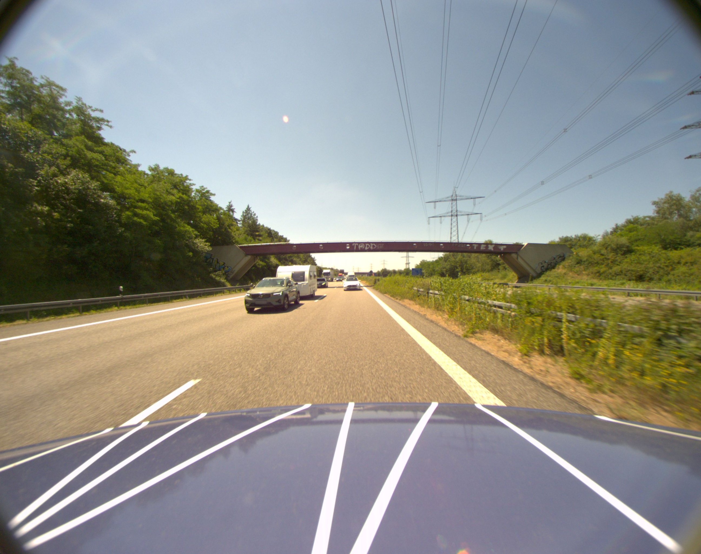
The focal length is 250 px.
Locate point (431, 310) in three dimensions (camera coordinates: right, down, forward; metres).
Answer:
(3.46, 1.36, 10.74)

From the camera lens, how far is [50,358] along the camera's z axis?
563cm

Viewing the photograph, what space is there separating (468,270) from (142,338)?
2752 inches

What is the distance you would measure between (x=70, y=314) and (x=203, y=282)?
17.1 metres

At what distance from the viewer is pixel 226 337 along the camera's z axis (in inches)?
279

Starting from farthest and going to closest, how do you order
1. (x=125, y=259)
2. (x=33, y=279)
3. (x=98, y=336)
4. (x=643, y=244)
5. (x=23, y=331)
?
1. (x=643, y=244)
2. (x=125, y=259)
3. (x=33, y=279)
4. (x=23, y=331)
5. (x=98, y=336)

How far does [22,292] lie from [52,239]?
11.7 ft

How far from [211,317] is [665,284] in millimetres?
36796

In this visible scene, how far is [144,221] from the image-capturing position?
66.0 ft

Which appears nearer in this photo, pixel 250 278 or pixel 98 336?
pixel 98 336

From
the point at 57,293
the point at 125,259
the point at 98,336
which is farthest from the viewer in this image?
the point at 125,259

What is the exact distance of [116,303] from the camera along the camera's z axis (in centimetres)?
1440

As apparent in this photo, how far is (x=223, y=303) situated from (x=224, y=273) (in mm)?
20983

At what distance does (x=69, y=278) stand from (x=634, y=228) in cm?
7752

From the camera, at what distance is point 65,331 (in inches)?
344

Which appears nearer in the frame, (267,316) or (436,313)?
(436,313)

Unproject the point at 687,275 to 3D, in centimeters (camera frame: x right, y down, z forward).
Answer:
(3127, -41, 2294)

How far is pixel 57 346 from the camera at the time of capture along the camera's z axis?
671cm

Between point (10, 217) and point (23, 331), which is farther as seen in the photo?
point (10, 217)

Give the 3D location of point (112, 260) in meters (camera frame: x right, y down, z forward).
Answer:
(-18.42, -1.52, 18.98)

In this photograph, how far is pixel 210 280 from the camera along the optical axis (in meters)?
31.5

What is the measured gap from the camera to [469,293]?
8369mm

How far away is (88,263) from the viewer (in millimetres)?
17132
